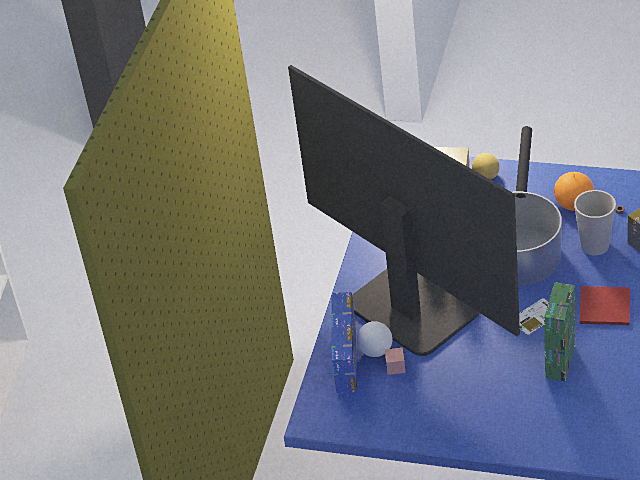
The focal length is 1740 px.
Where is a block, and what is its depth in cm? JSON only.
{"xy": [395, 361], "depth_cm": 320.9}
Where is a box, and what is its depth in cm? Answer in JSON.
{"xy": [559, 331], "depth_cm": 308.9}
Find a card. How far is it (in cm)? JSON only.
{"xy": [533, 316], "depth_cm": 330.1}
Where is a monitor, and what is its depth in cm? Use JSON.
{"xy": [410, 219], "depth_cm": 315.4}
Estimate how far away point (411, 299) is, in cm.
327.9
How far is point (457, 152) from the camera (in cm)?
354.3
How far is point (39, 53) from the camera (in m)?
5.304
